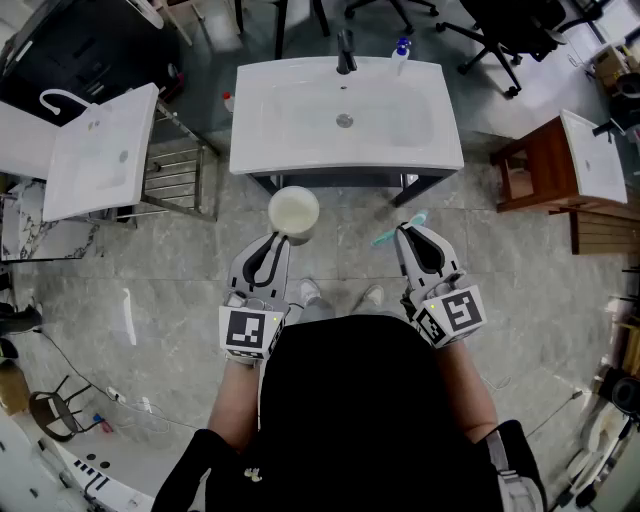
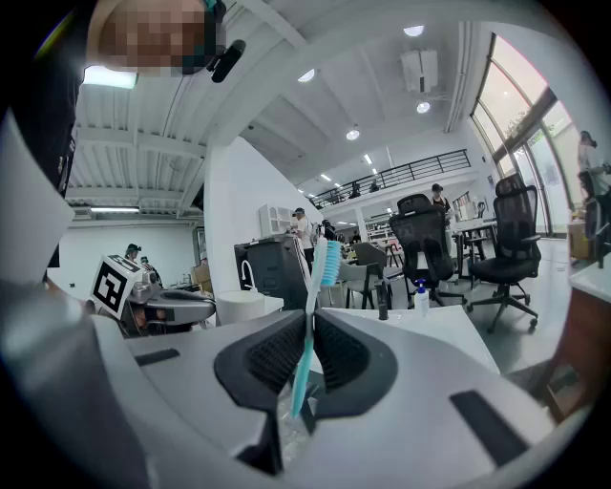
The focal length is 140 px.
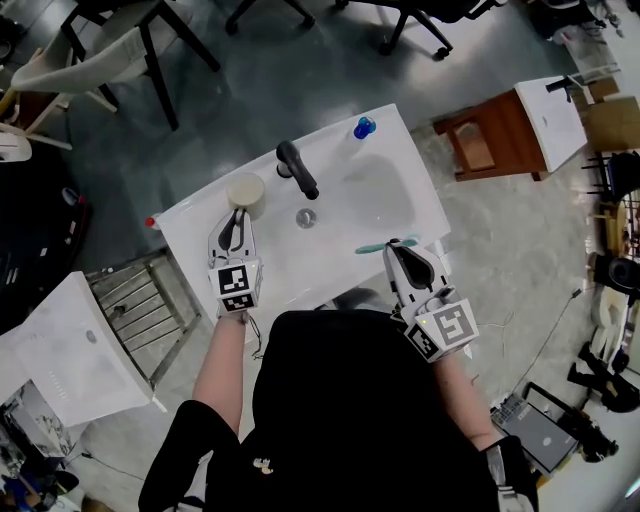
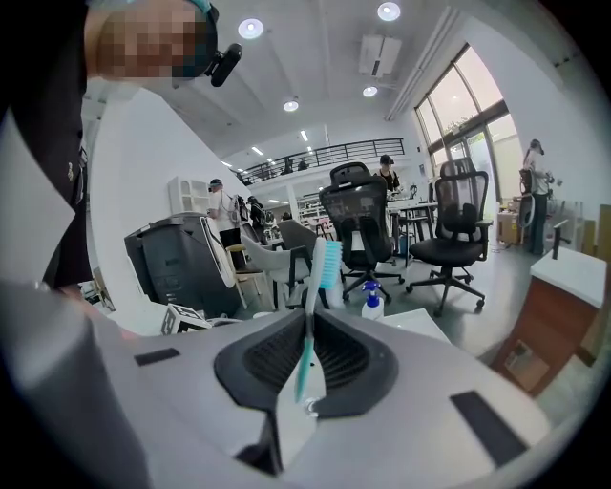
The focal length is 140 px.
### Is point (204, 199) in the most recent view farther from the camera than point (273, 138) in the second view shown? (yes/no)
no

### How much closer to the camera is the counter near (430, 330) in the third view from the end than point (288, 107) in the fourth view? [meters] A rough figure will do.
3.7 m

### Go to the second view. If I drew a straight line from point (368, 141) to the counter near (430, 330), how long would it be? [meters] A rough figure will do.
7.1 m

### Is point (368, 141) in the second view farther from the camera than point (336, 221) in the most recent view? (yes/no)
yes

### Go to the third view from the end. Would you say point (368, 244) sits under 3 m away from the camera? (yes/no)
yes

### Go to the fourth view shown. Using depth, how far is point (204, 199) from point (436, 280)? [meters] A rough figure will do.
3.6 m

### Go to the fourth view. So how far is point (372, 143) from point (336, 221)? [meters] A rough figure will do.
5.8 m

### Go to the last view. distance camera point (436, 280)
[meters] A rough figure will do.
1.0 m

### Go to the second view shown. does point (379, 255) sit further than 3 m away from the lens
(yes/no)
no

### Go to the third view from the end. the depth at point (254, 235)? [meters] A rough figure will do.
2.9 m

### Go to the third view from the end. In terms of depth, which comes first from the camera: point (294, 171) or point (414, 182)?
point (414, 182)

